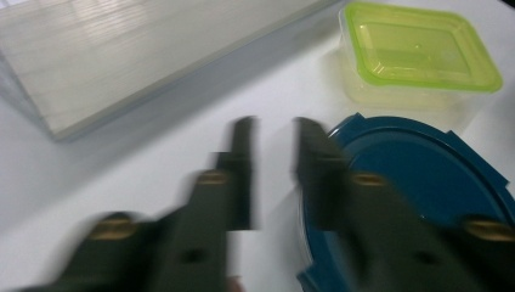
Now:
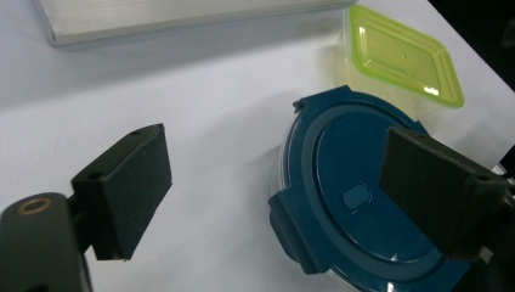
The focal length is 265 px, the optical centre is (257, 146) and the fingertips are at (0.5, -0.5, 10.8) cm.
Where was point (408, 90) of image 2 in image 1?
[432, 88]
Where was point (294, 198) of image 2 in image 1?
[324, 277]
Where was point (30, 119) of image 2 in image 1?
[48, 224]
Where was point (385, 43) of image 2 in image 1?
[393, 36]
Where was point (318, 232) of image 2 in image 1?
out of view
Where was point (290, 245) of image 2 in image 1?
out of view
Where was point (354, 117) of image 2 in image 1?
[373, 151]
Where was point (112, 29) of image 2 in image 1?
[105, 109]
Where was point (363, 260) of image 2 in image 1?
out of view
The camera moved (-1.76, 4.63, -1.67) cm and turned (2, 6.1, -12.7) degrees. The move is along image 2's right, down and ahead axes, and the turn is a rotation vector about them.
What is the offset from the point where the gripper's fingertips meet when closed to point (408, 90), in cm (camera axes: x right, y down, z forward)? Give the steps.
Match in image 1: (432, 88)
Lens distortion: small
Without the rotation = (432, 88) rotated by (-2, -6.1, 12.7) degrees = (400, 135)
Shift in y = 135 - 90 = 45 px
Pixels from centre = 135 - 146 = -11 px
Depth = (focal length × move down - pixels from centre × move ahead) / shift = (265 × 4.63 - (-11) × (-1.67)) / 45 = (1226.95 - 18.37) / 45 = 1208.58 / 45 = 26.9 cm
Right of the camera ≈ 15.5 cm
Down from the camera ≈ -5.7 cm
Offset = (right, down, depth) - fingertips = (15.5, -5.7, 26.9) - (0.5, -0.5, 10.8) = (15.0, -5.2, 16.1) cm
Is that point where the fingertips would close? no
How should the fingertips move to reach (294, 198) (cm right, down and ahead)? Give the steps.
Match in image 1: (324, 277)
Lens distortion: small
Without the rotation = (324, 277) rotated by (-2, -6.1, 12.7) degrees = (265, 295)
Shift in y = 295 - 198 = 97 px
Pixels from centre = 295 - 146 = 149 px
Depth = (focal length × move down - pixels from centre × move ahead) / shift = (265 × 4.63 - 149 × (-1.67)) / 97 = (1226.95 - (-248.83)) / 97 = 1475.78 / 97 = 15.2 cm
Right of the camera = (x - centre x) × depth / focal length = (294 - 257) × 15.2 / 265 = 2.1 cm
Down from the camera = (y - centre y) × depth / focal length = (198 - 146) × 15.2 / 265 = 3.0 cm
Offset = (right, down, depth) - fingertips = (2.1, 3.0, 15.2) - (0.5, -0.5, 10.8) = (1.6, 3.5, 4.4) cm
Is that point where the fingertips would close? no
